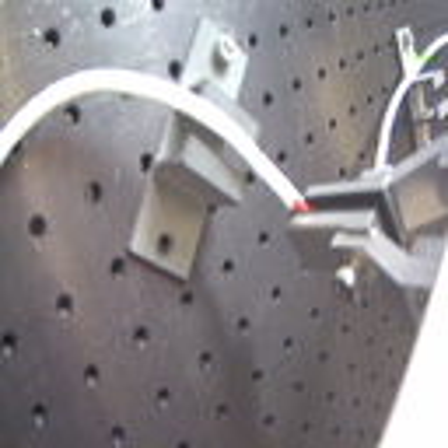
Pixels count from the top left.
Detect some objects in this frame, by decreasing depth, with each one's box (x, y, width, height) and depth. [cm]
1. grey plastic bracket: [396, 28, 48, 122]; 28.0 cm
2. grey plastic bracket: [130, 18, 129, 262]; 14.0 cm

